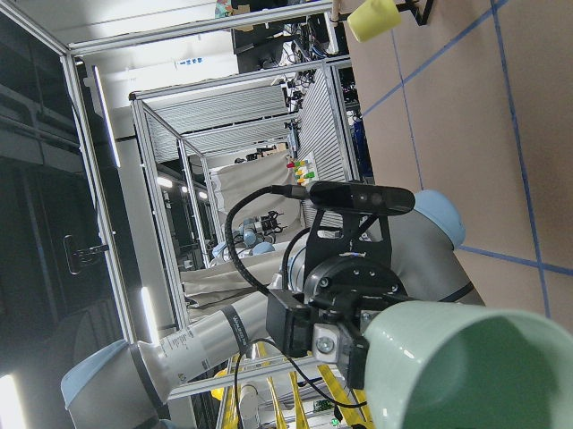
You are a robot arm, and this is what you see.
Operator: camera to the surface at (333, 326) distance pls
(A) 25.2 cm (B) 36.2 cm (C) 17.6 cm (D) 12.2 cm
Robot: A
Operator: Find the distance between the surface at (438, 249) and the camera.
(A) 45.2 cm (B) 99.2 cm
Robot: A
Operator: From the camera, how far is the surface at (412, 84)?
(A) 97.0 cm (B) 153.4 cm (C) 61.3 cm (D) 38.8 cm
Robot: A
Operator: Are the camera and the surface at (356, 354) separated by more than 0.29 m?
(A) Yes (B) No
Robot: B
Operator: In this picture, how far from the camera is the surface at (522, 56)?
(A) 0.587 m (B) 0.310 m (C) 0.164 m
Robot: A
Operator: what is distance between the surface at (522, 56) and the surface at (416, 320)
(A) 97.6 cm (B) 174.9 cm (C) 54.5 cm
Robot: C
